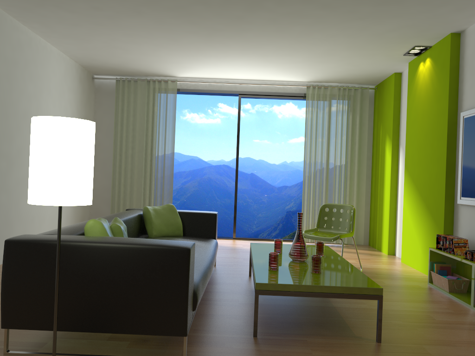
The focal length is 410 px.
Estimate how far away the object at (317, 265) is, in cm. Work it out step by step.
Edges: (316, 254), (316, 273)
Physical size ≈ 13.6 cm
Apparent size = 273 - 254 = 19 px
Depth = focal length * physical size / apparent size = 410 * 13.6 / 19 = 293.5 cm
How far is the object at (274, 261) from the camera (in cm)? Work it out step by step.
Edges: (274, 252), (273, 270)
Physical size ≈ 13.6 cm
Apparent size = sqrt((274 - 273)^2 + (270 - 252)^2) = 18 px
Depth = focal length * physical size / apparent size = 410 * 13.6 / 18 = 309.8 cm
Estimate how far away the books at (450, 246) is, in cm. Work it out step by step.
Edges: (436, 240), (468, 248)
Physical size ≈ 32.5 cm
Apparent size = sqrt((468 - 436)^2 + (248 - 240)^2) = 33 px
Depth = focal length * physical size / apparent size = 410 * 32.5 / 33 = 403.8 cm
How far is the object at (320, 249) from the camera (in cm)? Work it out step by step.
Edges: (320, 241), (319, 255)
Physical size ≈ 12.7 cm
Apparent size = sqrt((320 - 319)^2 + (255 - 241)^2) = 14 px
Depth = focal length * physical size / apparent size = 410 * 12.7 / 14 = 371.9 cm
